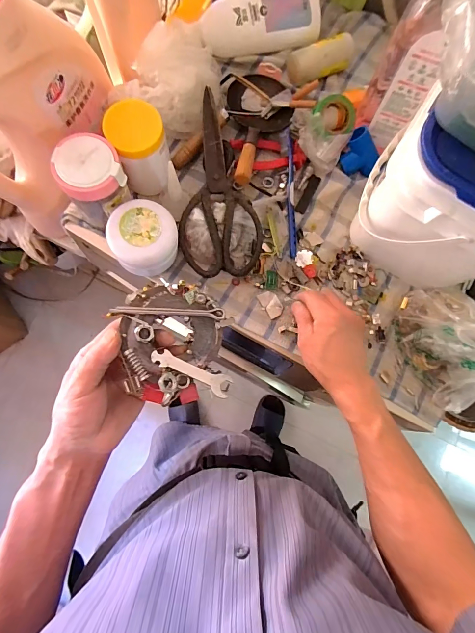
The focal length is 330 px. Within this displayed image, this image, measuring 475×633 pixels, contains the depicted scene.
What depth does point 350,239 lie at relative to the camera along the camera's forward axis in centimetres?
48.8

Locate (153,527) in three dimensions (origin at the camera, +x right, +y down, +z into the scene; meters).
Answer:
(-0.071, 0.179, 0.276)

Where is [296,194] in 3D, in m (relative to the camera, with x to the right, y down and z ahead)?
(0.089, -0.184, 0.492)

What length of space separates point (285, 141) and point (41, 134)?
321 mm

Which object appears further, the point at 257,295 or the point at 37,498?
the point at 257,295

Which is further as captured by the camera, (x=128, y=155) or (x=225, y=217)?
(x=225, y=217)

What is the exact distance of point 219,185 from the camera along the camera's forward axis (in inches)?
17.62

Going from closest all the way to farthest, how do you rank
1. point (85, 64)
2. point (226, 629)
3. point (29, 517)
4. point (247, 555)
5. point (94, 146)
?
point (226, 629) → point (247, 555) → point (29, 517) → point (94, 146) → point (85, 64)

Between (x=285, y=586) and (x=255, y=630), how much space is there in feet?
0.106

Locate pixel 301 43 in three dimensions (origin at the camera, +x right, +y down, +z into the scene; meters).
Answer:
(0.098, -0.420, 0.502)

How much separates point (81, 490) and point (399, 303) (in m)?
0.454

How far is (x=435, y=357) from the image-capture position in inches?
16.75

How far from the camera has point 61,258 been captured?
127.0cm

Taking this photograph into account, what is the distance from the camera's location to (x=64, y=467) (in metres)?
0.307

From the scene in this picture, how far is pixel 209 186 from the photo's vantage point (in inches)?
17.62

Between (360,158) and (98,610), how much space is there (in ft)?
1.859

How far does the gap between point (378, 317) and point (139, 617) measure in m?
0.414

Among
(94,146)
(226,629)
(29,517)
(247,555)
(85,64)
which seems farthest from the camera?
(85,64)

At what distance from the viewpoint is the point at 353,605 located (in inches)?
8.34

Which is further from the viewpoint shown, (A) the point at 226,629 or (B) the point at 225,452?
(B) the point at 225,452

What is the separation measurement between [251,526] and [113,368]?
7.69 inches

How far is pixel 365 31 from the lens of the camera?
0.520m

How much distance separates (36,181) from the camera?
46.5 centimetres
